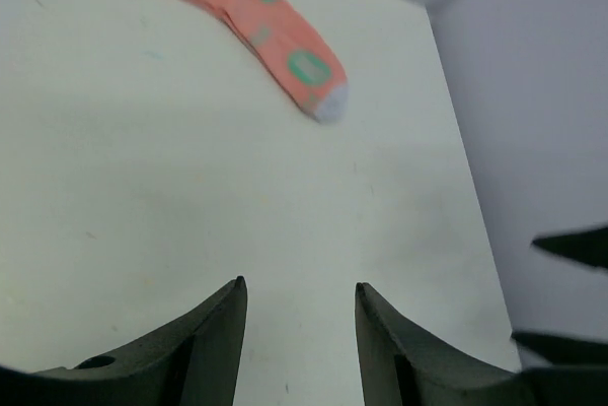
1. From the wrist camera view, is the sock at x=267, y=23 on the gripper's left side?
Yes.
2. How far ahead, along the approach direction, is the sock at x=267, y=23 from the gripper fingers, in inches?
15.5in.
